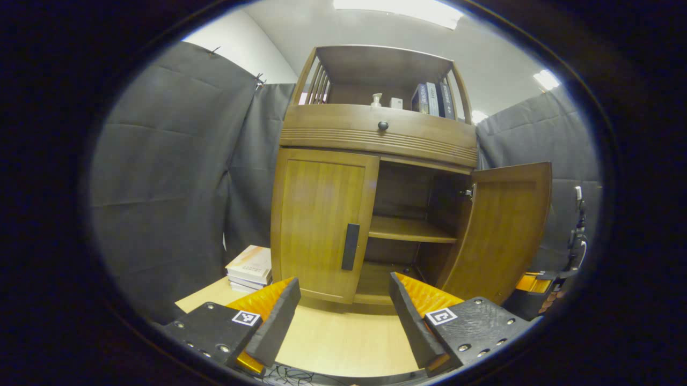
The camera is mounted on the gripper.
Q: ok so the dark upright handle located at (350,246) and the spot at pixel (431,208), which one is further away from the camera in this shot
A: the spot at pixel (431,208)
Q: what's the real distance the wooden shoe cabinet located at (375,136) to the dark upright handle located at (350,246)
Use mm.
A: 338 millimetres
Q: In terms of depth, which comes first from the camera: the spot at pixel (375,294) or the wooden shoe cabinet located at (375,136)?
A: the wooden shoe cabinet located at (375,136)
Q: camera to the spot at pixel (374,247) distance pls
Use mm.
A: 836 millimetres
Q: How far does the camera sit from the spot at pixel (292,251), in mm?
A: 493 millimetres
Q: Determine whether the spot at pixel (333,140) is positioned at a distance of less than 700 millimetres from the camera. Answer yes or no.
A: yes
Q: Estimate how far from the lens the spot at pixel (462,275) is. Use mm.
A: 348 millimetres
